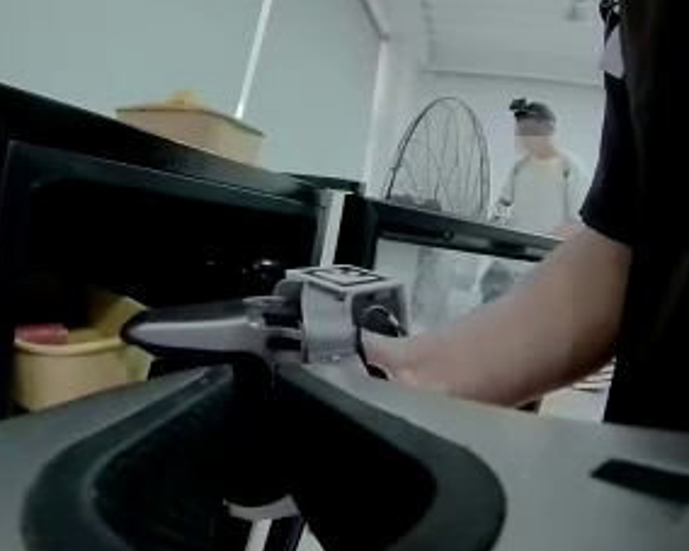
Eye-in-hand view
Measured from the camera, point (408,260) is 0.4 m away.
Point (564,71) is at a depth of 3.1 m.
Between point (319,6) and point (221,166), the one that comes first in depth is point (221,166).
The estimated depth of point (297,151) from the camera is 1.8 m.
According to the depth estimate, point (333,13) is 1.7 m from the camera.
